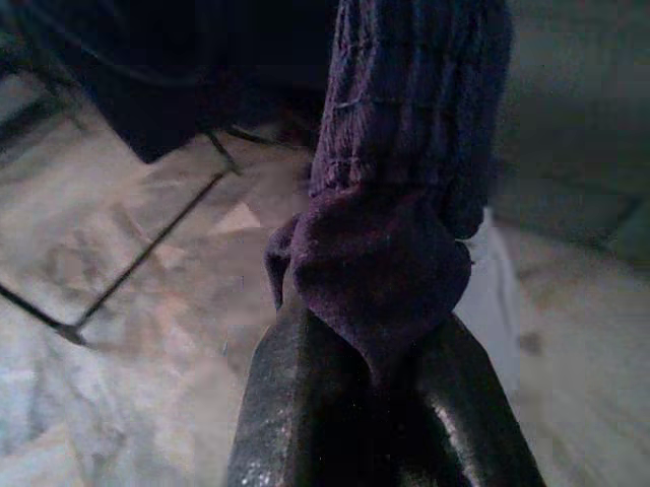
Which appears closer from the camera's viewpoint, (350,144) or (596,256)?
(350,144)

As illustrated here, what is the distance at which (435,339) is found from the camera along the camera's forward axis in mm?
61

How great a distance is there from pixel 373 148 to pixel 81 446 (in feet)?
2.94

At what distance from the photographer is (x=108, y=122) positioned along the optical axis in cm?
48.0

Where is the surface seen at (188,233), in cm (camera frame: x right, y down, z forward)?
(-33.3, -1.7, 96.6)

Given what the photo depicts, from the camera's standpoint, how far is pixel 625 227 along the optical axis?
29.85 inches

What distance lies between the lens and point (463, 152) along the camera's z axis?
0.07m

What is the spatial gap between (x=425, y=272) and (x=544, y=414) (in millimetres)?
789

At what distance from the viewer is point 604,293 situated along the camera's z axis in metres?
0.83

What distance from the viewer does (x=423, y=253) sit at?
6.3 centimetres

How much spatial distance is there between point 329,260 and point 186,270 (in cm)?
91.1

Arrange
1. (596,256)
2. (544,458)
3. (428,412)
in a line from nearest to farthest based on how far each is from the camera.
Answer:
(428,412) → (544,458) → (596,256)

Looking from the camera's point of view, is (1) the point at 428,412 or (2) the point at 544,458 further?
(2) the point at 544,458

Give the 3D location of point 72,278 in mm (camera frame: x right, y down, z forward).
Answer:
(-584, 85, 922)

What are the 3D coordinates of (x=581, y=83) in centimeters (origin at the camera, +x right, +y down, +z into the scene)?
(34.6, -21.6, 55.8)

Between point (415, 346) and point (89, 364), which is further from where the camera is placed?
point (89, 364)

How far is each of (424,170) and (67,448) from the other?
913 millimetres

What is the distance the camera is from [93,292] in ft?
2.95

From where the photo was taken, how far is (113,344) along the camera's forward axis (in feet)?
2.73

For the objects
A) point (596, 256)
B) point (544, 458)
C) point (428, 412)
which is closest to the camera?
point (428, 412)

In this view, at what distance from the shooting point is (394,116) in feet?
0.22

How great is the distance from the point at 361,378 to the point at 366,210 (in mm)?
26

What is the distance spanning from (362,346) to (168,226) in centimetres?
100.3
